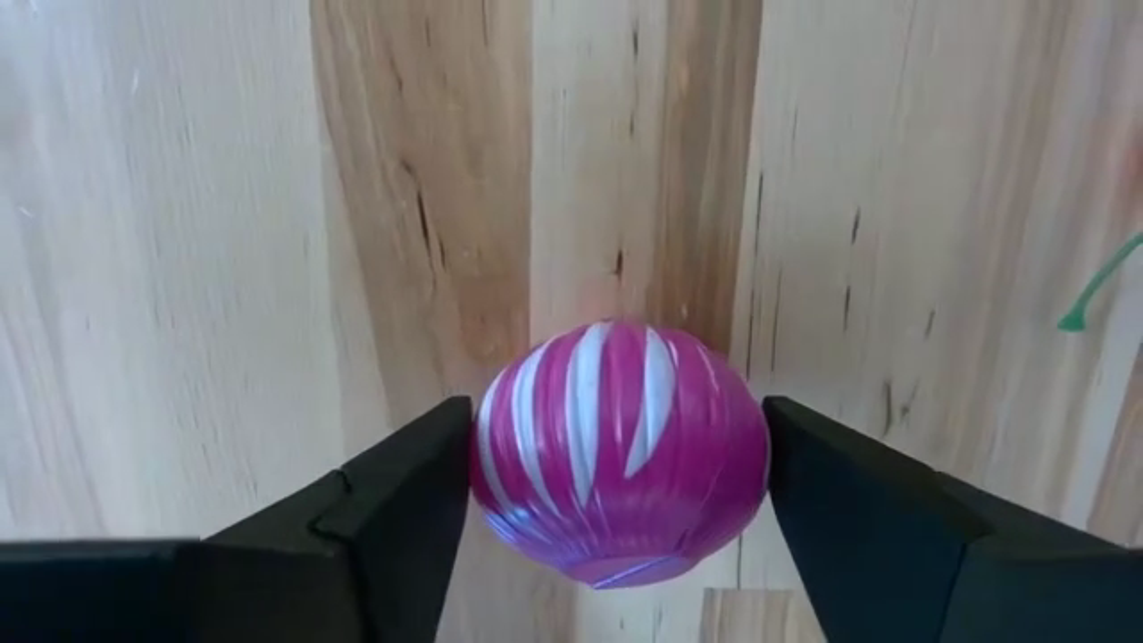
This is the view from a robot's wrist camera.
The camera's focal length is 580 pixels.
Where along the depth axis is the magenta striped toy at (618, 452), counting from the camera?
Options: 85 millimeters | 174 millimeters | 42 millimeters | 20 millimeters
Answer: 85 millimeters
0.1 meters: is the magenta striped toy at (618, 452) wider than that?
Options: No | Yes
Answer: No
